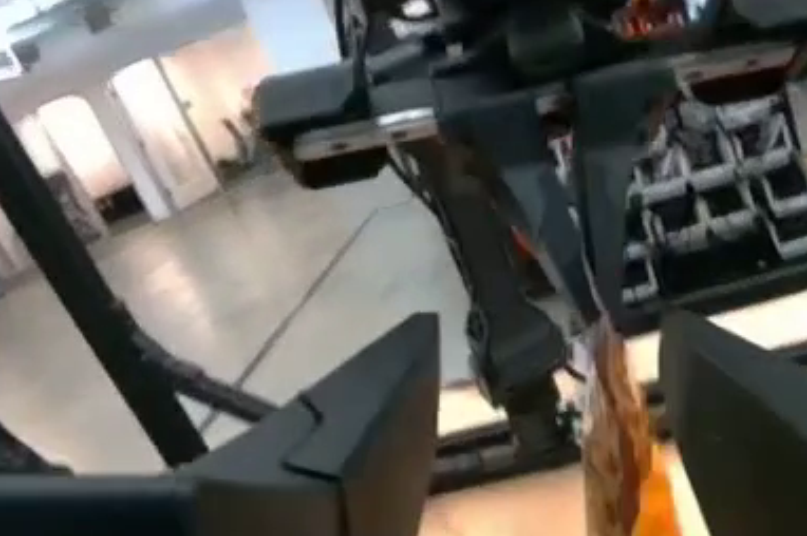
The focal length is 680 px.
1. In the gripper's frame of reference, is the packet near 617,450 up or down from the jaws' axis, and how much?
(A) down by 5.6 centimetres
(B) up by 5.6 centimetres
A
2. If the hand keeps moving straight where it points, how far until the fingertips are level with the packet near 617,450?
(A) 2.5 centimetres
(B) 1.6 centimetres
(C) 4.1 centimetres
C
